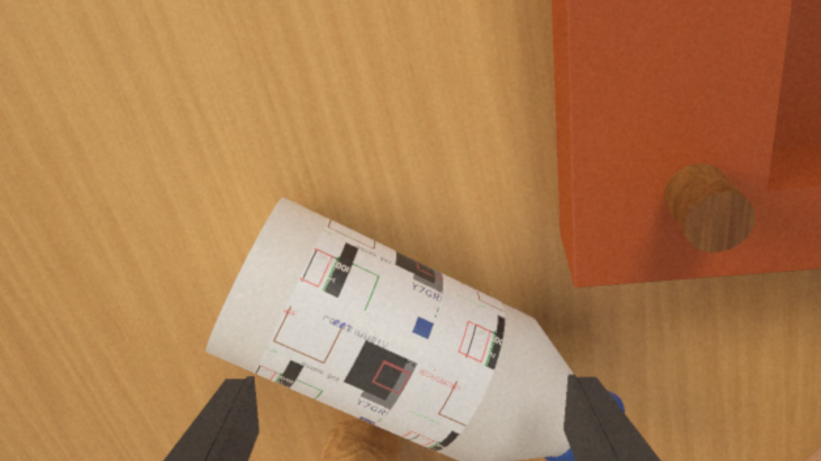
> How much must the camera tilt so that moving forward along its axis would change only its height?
27°
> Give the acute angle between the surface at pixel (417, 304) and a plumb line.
26°
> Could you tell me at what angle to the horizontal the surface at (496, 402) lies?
26°
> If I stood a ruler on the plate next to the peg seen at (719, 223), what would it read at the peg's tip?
2 cm
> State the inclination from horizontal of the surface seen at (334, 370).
3°
